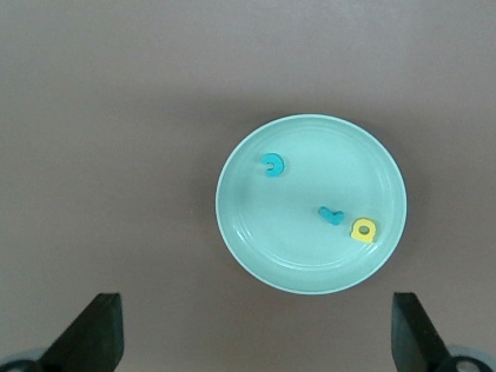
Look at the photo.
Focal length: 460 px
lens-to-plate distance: 489 millimetres
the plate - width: 198 millimetres
